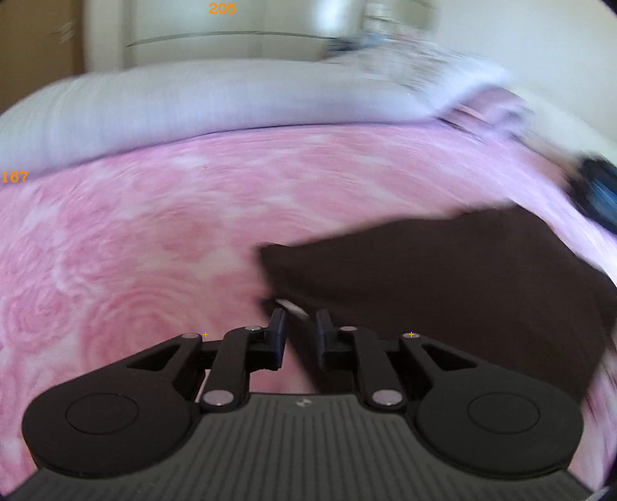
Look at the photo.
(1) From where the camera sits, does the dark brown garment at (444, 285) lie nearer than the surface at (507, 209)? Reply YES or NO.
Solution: YES
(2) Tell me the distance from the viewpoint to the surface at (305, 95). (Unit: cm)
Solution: Roughly 57.6 cm.
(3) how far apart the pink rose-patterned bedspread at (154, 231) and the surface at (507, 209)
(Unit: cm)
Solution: They're about 56.4 cm apart.
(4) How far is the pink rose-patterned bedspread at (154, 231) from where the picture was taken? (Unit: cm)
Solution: Somewhere near 30.8 cm.
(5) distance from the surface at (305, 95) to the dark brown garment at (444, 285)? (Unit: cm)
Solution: Roughly 51.4 cm.
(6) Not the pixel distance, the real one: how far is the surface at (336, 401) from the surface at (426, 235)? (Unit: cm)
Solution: It's about 31.4 cm.
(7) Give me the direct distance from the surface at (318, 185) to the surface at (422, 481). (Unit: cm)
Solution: About 41.2 cm.
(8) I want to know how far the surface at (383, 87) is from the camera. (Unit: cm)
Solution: 67.1 cm.
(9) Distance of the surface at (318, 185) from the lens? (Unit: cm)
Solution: 42.2 cm or so.
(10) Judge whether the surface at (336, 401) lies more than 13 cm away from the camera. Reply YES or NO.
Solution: NO
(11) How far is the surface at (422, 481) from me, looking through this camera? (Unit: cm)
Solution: It's 3.5 cm away.
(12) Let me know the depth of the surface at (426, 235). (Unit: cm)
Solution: It's 33.3 cm away.
